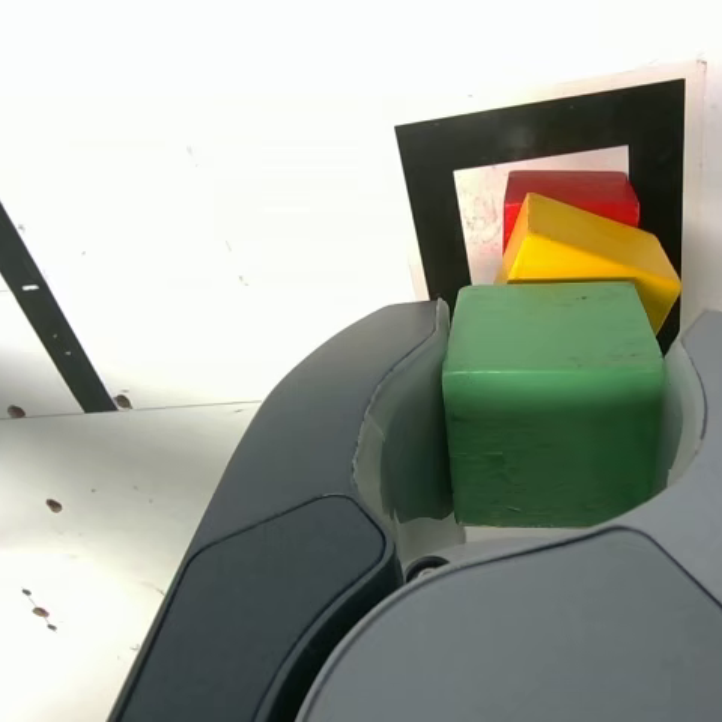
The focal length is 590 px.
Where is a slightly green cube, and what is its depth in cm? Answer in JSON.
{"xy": [552, 376], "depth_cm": 10.2}
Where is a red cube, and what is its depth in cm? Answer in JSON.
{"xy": [596, 191], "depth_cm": 18.4}
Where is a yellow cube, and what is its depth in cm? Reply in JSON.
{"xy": [560, 241], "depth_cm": 13.6}
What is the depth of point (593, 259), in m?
0.136
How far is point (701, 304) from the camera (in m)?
0.226
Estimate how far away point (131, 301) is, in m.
0.258
